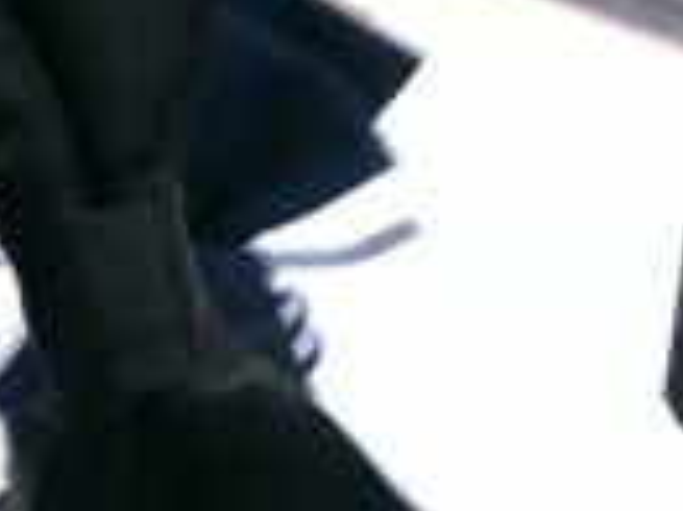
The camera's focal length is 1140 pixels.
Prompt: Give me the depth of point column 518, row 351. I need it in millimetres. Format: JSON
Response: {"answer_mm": 470}

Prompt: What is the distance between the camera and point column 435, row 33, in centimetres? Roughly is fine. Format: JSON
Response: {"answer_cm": 66}

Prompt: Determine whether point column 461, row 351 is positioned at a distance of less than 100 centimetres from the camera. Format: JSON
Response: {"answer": true}

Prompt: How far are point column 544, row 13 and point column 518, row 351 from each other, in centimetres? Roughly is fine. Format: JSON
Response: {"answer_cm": 32}

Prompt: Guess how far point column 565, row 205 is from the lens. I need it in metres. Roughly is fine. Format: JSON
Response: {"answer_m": 0.55}

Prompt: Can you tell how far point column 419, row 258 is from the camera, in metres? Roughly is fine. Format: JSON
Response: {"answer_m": 0.51}

